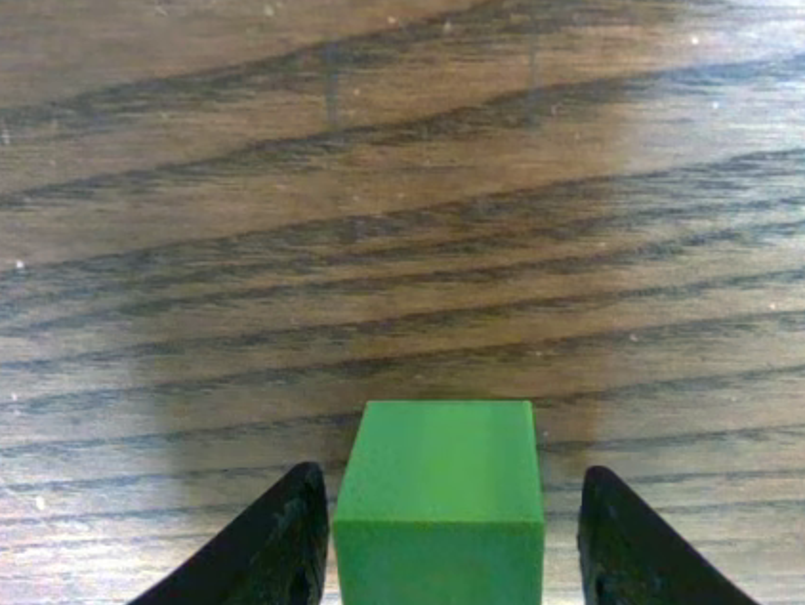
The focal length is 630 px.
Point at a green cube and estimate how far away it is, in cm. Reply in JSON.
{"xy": [441, 508], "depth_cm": 7.4}
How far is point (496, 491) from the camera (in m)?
0.077
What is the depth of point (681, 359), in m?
0.093
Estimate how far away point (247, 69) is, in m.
0.079
